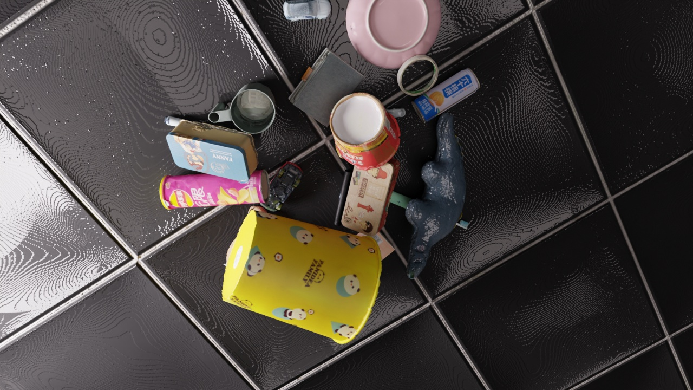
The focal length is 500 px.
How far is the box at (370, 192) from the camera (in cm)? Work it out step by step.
Opposite edges: (393, 158), (371, 236)
True size parallel to the image plane ≈ 17.4 cm
Size in pixels = √((393 - 371)² + (236 - 158)²) = 81 px
Depth = focal length · true size / size in pixels = 500 · 17.4 / 81 = 107.4 cm
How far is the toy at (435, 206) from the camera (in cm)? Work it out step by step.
Opposite edges: (457, 139), (408, 277)
True size parallel to the image plane ≈ 31.6 cm
Size in pixels = √((457 - 408)² + (277 - 139)²) = 146 px
Depth = focal length · true size / size in pixels = 500 · 31.6 / 146 = 108.2 cm
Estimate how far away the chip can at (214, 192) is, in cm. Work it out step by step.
Opposite edges: (159, 193), (268, 186)
True size parallel to the image plane ≈ 22.5 cm
Size in pixels = √((268 - 159)² + (193 - 186)²) = 109 px
Depth = focal length · true size / size in pixels = 500 · 22.5 / 109 = 103.2 cm
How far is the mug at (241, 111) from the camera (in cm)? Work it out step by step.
Opposite edges: (208, 114), (275, 114)
True size parallel to the image plane ≈ 13.2 cm
Size in pixels = 275 - 208 = 67 px
Depth = focal length · true size / size in pixels = 500 · 13.2 / 67 = 98.5 cm
